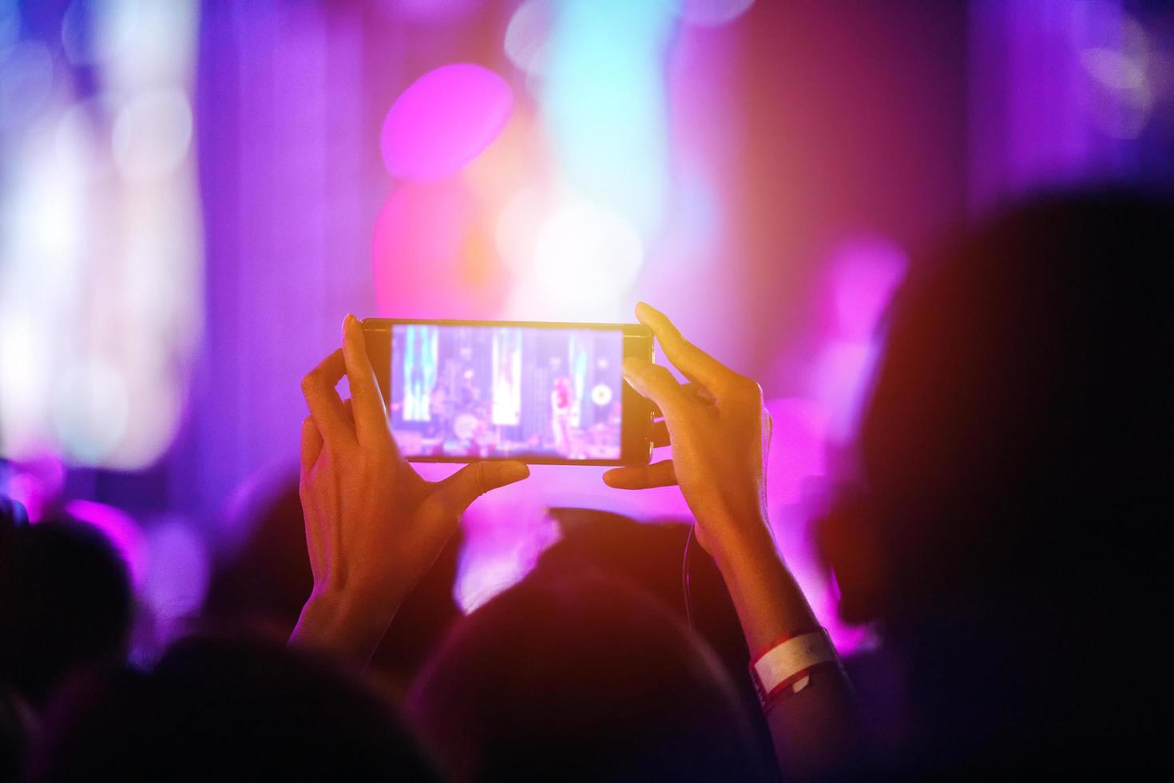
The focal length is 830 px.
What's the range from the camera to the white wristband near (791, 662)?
About 47.3 centimetres
